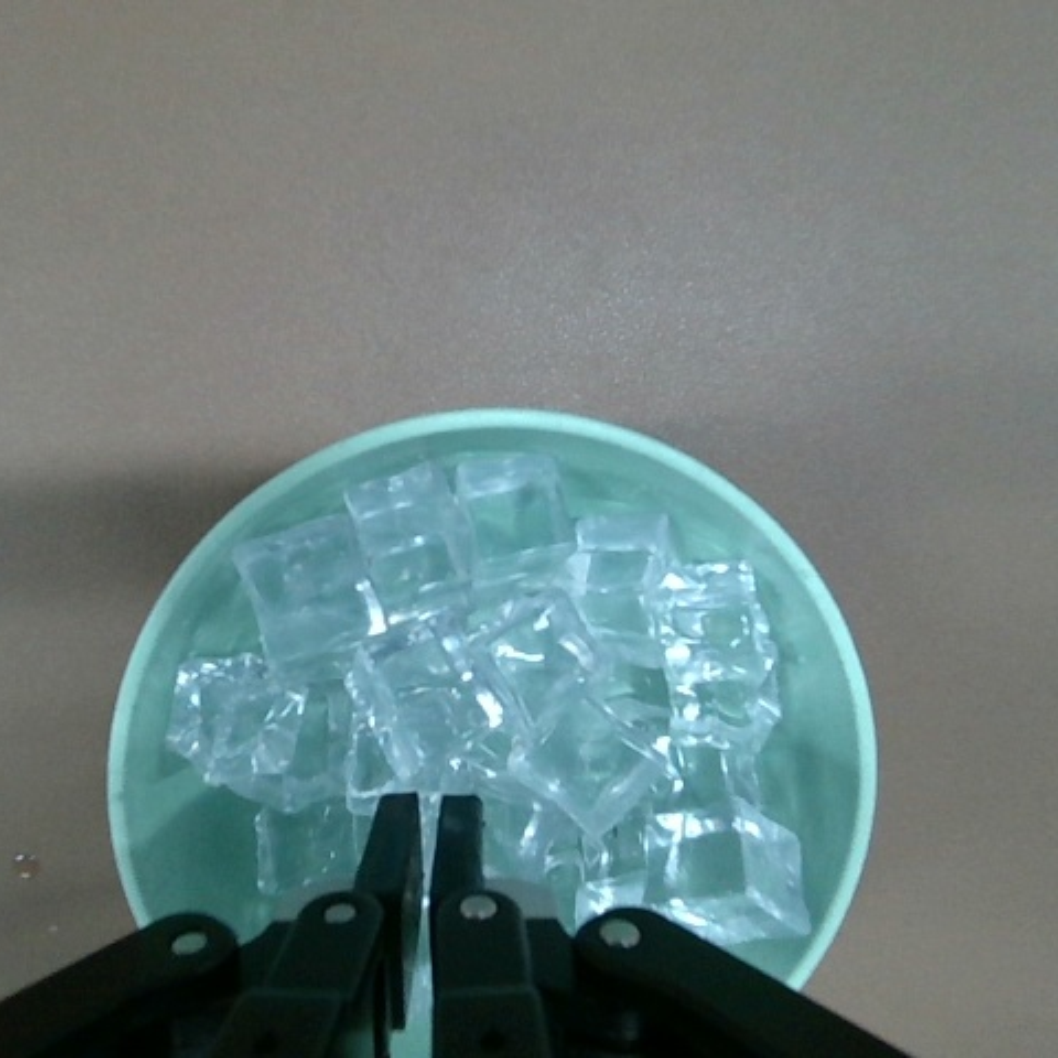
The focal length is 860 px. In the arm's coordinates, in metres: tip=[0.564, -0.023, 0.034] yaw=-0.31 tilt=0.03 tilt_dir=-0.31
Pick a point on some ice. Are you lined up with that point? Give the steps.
Ice: at (415, 534)
Spot straight below the gripper: (433, 761)
Offset right in the picture ≈ -0.002 m
Offset up in the picture ≈ 0.059 m
Picture right, in the arm's axes = (cos(yaw), sin(yaw)) = (cos(-0.31), sin(-0.31)) = (0.952, -0.305)
Picture up, in the arm's axes = (-sin(yaw), cos(yaw)) = (0.305, 0.952)
Move = offset right × picture right + offset up × picture up = -0.002 × (0.952, -0.305) + 0.059 × (0.305, 0.952) = (0.016, 0.057) m
Target = tip + move = (0.564, -0.023) + (0.016, 0.057) = (0.580, 0.034) m
Length of the move = √(0.016² + 0.057²) = 0.059 m
Lined up (within 0.02 m)? 0.059 ≥ 0.02, so no
